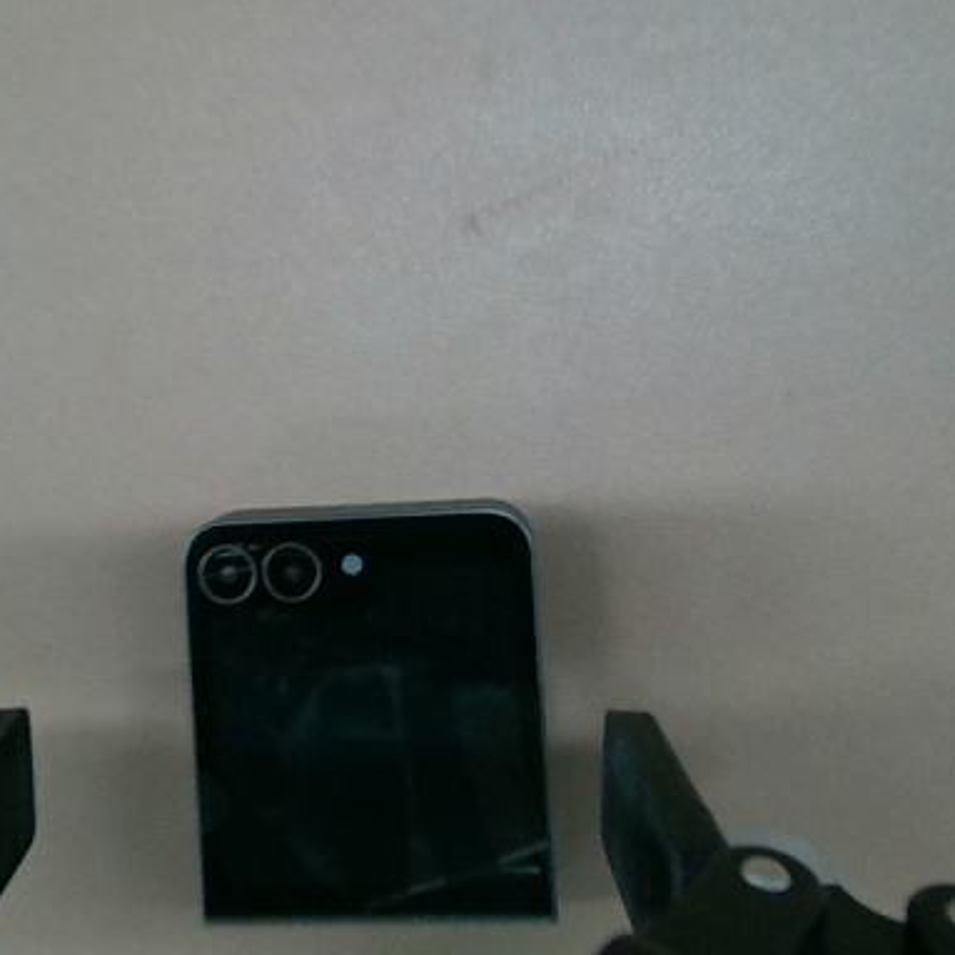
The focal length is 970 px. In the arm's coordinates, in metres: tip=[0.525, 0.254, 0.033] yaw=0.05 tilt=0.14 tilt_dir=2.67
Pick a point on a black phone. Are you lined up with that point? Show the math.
Black phone: pixel (362, 637)
Spot straight below the gripper: (336, 694)
Offset right in the picture ≈ 0.005 m
Offset up in the picture ≈ 0.011 m
Picture right, in the arm's axes = (cos(yaw), sin(yaw)) = (cos(0.05), sin(0.05)) = (0.999, 0.050)
Picture up, in the arm's axes = (-sin(yaw), cos(yaw)) = (-0.050, 0.999)
Move = offset right × picture right + offset up × picture up = 0.005 × (0.999, 0.050) + 0.011 × (-0.050, 0.999) = (0.004, 0.011) m
Goal = tip + move = (0.525, 0.254) + (0.004, 0.011) = (0.529, 0.265) m
Distance to move = √(0.004² + 0.011²) = 0.012 m
Lined up (within 0.02 m)? 0.012 < 0.02, so yes
